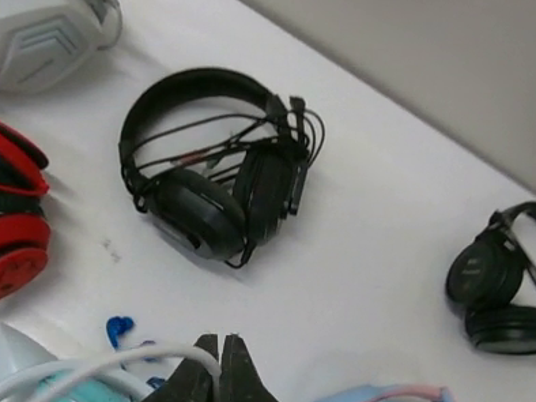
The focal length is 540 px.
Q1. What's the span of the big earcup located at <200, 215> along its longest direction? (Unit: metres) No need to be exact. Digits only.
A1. 0.09

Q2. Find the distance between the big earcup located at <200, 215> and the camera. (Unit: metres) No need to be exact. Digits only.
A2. 0.42

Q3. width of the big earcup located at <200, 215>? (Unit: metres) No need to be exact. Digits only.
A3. 0.06

